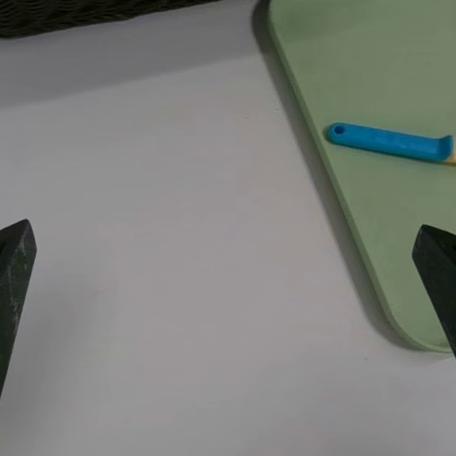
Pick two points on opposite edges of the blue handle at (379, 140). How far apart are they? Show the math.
Physical span: about 8.0 cm
Opposite edges: (326, 134), (453, 150)
Span in pixels = sqrt((453 - 326)^2 + (150 - 134)^2) = 128 px
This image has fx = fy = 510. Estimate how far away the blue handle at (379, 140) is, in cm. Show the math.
Distance = focal length * physical span / span in pixels = 510 * 8.0 / 128 = 31.9 cm
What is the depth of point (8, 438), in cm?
26.3
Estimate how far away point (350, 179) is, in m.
0.324
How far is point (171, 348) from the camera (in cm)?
28.5
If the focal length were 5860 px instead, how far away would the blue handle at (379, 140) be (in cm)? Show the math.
Distance = focal length * physical span / span in pixels = 5860 * 8.0 / 128 = 366.2 cm
